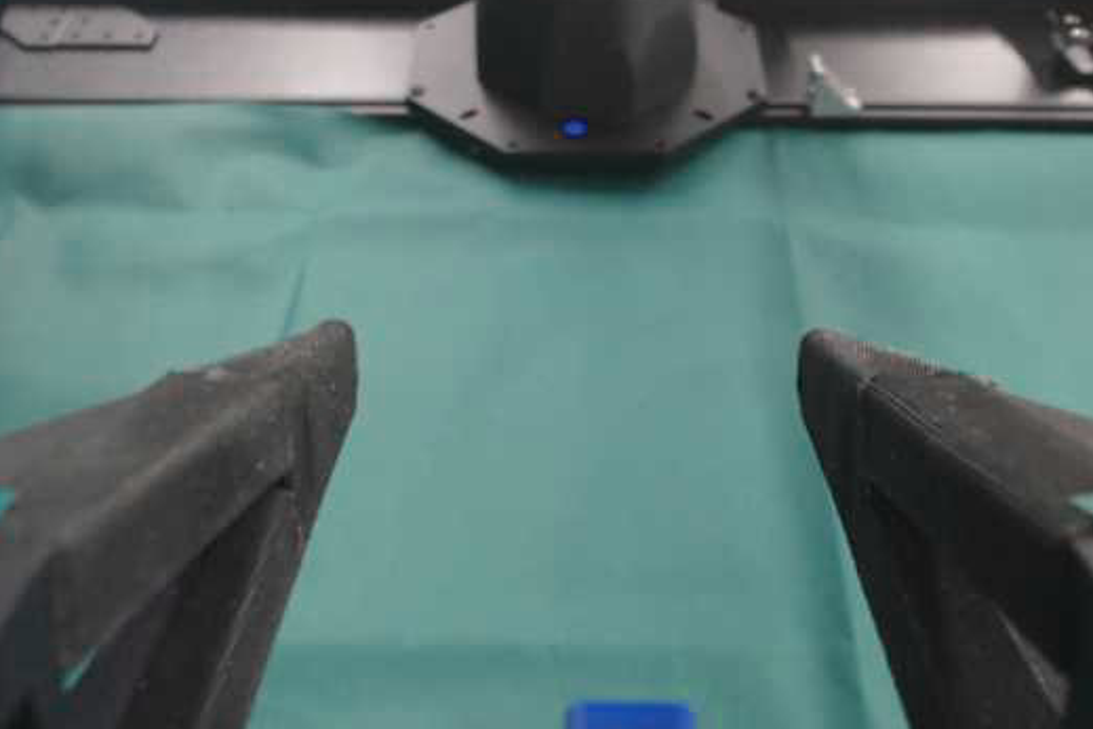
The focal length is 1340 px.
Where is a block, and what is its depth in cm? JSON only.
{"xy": [630, 725], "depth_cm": 40.3}
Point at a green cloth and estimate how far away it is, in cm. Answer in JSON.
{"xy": [588, 373], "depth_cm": 59.4}
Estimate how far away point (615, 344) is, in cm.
61.0
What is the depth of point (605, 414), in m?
0.575
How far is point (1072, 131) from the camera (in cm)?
74.4
